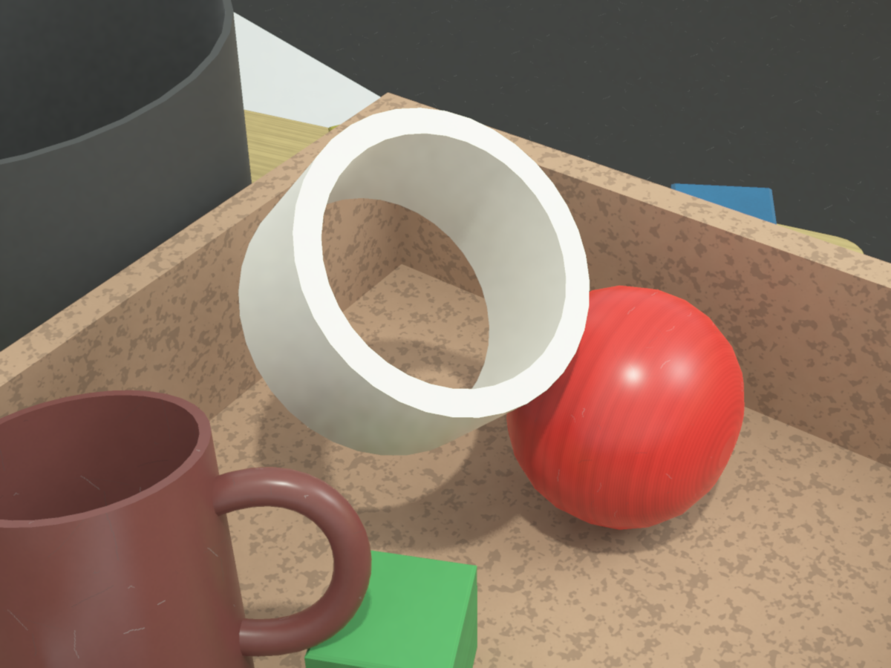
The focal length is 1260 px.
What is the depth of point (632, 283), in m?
0.464
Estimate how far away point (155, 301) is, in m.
0.415
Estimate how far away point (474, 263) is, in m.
0.411
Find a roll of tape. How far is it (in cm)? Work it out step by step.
Position in the image: (491, 231)
Endpoints: (304, 423), (530, 158)
Size in the image = sqrt((530 - 304)^2 + (423 - 158)^2) = 348 px
Real size: about 10.3 cm
Distance = focal length * real size / size in the image = 1260 * 10.3 / 348 = 37.3 cm
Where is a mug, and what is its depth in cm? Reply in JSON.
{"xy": [148, 543], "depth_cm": 29.6}
